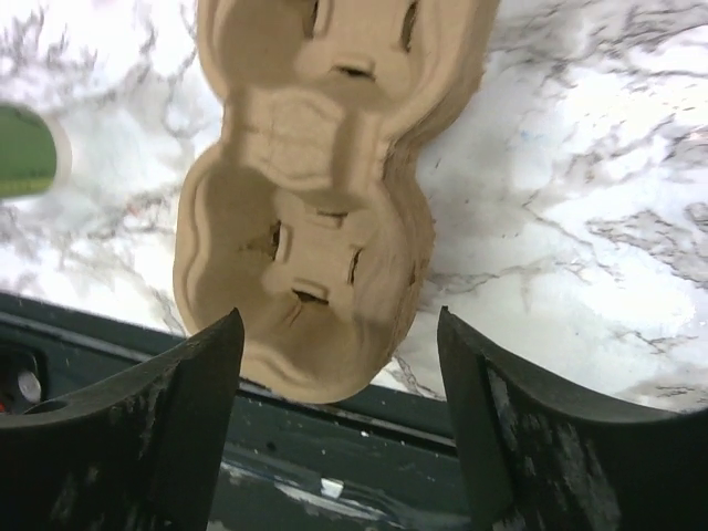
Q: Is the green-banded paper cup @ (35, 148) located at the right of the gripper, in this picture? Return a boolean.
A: False
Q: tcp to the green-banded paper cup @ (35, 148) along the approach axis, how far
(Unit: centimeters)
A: 18.0 cm.
